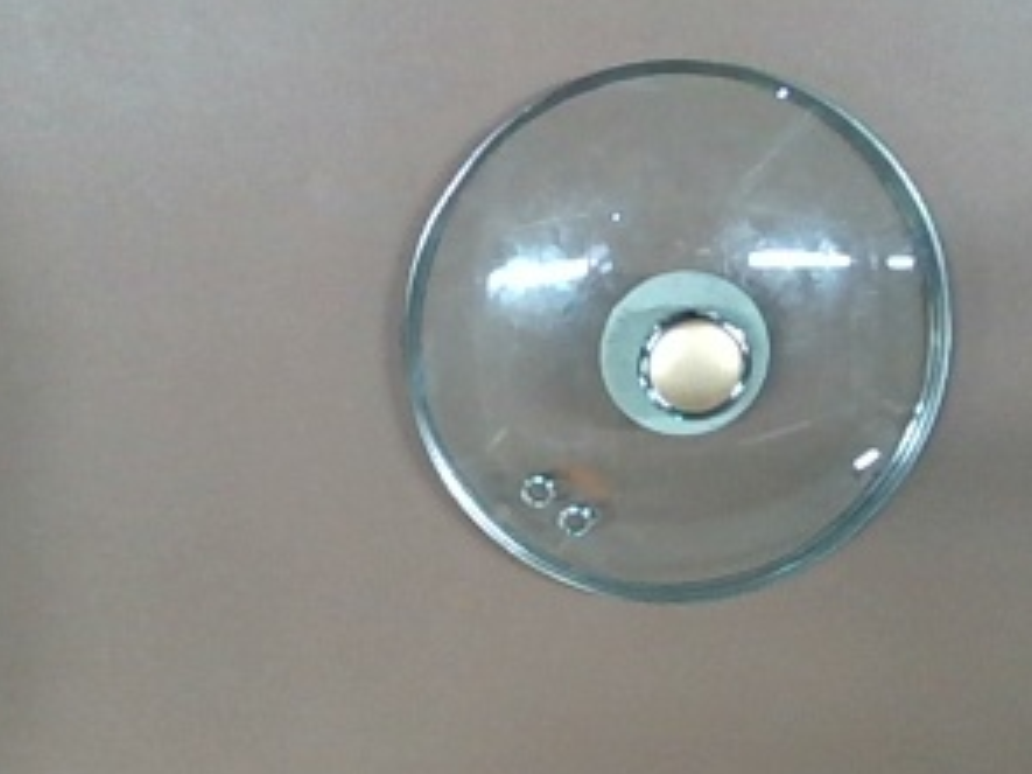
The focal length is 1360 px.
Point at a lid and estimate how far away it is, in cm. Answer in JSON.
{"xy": [680, 330], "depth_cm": 54.0}
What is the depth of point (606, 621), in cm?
62.1
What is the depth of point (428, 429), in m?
0.604
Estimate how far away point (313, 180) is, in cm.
59.2
